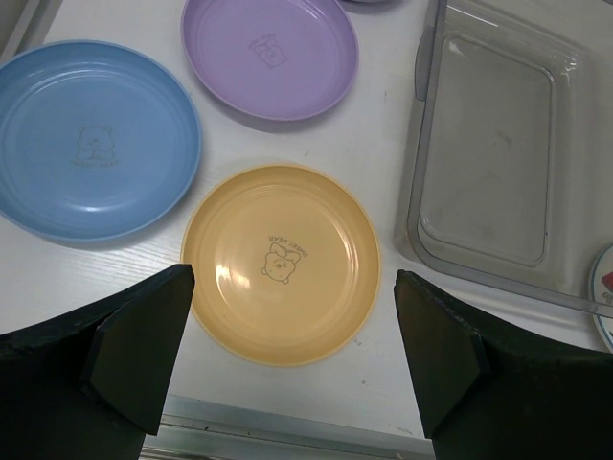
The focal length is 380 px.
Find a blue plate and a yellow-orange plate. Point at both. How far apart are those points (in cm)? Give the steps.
Blue plate: pixel (101, 136), depth ~ 36.5 cm
Yellow-orange plate: pixel (282, 249), depth ~ 38.8 cm
Offset in the image plane ~ 20.8 cm
Depth offset = 38.8 - 36.5 = 2.3 cm
Distance = sqrt(offset in the image plane**2 + depth offset**2) = sqrt(20.8**2 + 2.3**2) = 20.9 cm
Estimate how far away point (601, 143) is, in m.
0.536
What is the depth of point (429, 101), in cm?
36.9
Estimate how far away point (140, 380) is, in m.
0.105
